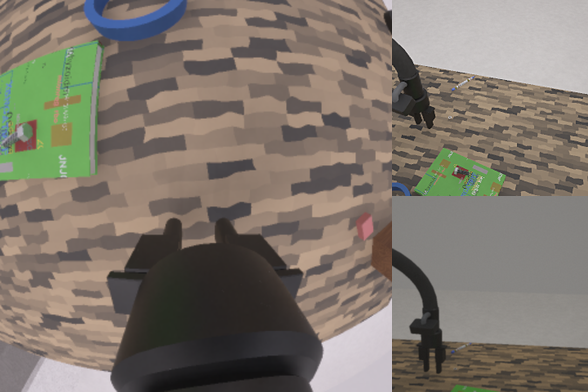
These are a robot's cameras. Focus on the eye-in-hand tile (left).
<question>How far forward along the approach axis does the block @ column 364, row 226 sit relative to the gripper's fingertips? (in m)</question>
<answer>0.009 m.</answer>
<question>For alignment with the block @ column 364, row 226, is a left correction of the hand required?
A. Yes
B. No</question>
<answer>B</answer>
